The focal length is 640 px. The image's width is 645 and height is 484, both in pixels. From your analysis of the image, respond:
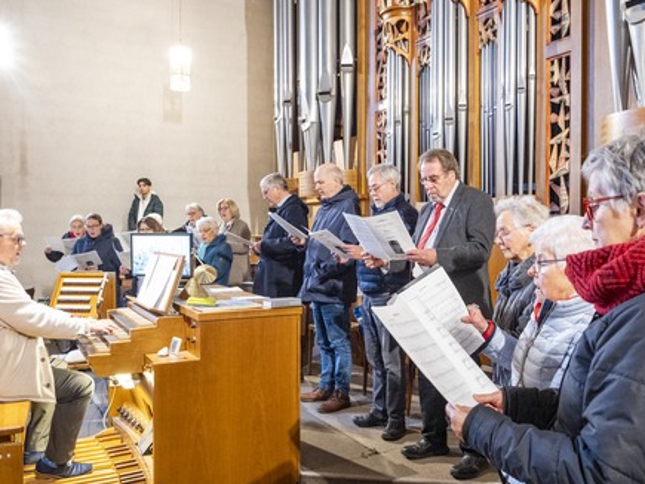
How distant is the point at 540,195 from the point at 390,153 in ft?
5.26

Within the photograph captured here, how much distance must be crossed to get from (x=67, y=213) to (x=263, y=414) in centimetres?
518

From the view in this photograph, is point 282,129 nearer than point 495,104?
No

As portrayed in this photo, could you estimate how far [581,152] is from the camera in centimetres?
359

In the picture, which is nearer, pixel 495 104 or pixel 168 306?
pixel 168 306

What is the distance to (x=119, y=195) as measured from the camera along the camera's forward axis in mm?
7503

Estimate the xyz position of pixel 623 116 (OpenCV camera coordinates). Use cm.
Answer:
(141, -59, 291)

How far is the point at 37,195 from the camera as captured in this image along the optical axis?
23.2 feet

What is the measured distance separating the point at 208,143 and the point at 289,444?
5692 millimetres

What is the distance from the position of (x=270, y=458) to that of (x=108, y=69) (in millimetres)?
5866

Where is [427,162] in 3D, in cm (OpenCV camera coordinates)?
(50, -37, 298)

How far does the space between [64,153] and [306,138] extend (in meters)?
2.85

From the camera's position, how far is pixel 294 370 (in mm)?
2930

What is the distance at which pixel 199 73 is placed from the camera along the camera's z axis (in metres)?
7.98

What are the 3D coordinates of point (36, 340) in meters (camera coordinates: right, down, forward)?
(-1.27, 0.44, 2.88)

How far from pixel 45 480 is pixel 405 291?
2333 mm

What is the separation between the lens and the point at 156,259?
133 inches

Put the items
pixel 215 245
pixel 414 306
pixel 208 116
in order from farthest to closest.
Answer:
pixel 208 116, pixel 215 245, pixel 414 306

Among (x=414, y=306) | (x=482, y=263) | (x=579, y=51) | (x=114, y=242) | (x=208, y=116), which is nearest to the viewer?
(x=414, y=306)

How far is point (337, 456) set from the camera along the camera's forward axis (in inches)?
122

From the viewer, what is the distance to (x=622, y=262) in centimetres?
101

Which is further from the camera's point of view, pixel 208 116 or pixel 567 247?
pixel 208 116

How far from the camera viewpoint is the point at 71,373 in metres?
3.14
